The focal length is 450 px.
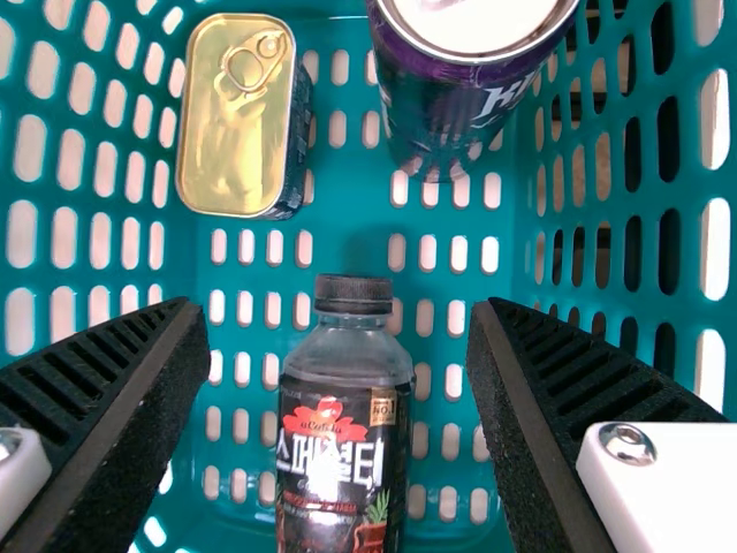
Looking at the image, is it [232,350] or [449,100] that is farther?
[232,350]

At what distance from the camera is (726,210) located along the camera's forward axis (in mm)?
117

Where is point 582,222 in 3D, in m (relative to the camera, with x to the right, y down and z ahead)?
(0.089, -0.019, 0.185)

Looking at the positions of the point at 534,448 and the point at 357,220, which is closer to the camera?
the point at 534,448

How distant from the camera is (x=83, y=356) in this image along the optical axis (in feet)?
0.299

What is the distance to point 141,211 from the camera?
0.233 meters

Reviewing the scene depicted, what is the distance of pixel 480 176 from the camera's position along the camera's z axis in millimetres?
263

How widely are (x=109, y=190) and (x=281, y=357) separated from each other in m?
0.131

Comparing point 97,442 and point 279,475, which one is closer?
point 97,442

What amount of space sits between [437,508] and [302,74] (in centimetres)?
26.0

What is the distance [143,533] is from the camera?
0.240m

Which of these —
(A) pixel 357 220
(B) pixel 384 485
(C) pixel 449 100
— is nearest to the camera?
(C) pixel 449 100

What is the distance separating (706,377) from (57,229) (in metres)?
0.237

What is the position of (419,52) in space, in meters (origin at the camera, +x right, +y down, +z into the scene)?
(0.013, -0.056, 0.115)

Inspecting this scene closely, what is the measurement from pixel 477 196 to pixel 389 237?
0.057m

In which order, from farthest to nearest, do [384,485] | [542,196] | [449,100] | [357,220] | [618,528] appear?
[357,220]
[542,196]
[384,485]
[449,100]
[618,528]

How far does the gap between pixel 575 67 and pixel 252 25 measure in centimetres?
15.5

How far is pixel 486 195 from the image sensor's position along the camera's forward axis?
26.2 centimetres

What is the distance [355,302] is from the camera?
0.212 metres

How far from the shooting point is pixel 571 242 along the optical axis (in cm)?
19.4

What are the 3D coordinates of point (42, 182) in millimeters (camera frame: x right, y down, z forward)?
(-132, -35, 180)

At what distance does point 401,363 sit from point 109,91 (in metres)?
0.190

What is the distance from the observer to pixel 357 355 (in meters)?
0.207
